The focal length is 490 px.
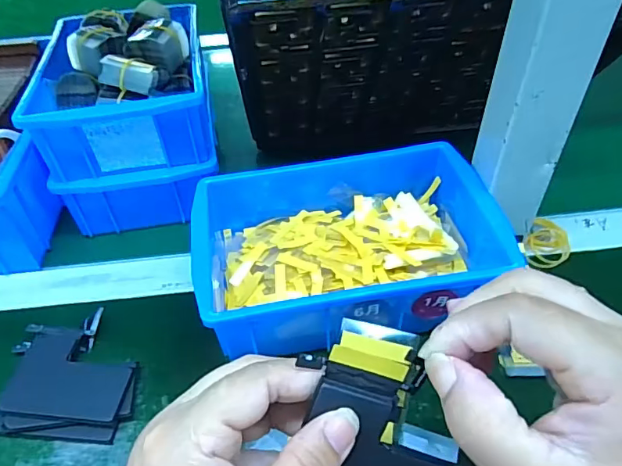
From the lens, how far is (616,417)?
0.470 ft

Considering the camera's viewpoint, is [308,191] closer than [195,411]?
No

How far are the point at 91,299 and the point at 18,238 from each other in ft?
0.243

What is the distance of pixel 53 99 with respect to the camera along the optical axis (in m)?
0.384

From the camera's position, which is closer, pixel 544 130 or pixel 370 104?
pixel 544 130

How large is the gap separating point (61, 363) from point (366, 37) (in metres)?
0.297

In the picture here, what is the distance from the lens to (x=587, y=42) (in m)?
0.269

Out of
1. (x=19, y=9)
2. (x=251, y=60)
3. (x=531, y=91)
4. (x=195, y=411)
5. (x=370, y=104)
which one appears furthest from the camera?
(x=19, y=9)

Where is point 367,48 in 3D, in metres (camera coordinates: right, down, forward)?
(0.039, -0.130, 0.344)

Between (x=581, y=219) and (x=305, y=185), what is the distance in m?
0.236

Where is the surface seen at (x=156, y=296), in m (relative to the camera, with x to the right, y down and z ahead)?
(-0.116, 0.048, 0.361)

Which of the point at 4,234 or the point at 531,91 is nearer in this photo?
the point at 531,91

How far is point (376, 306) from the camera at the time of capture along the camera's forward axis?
0.306 metres

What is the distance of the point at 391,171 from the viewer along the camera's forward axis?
38.6 cm

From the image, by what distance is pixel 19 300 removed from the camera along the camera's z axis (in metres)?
0.370

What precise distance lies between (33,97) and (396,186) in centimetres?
28.8

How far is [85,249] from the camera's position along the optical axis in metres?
0.434

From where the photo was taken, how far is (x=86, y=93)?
389 mm

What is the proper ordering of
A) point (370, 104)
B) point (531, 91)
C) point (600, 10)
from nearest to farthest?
1. point (600, 10)
2. point (531, 91)
3. point (370, 104)

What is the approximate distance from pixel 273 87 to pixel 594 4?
22.6cm

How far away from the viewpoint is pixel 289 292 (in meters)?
0.330

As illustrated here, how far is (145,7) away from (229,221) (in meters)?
0.225

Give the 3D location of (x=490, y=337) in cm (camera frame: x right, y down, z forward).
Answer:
(6.0, 3.5, 16.6)
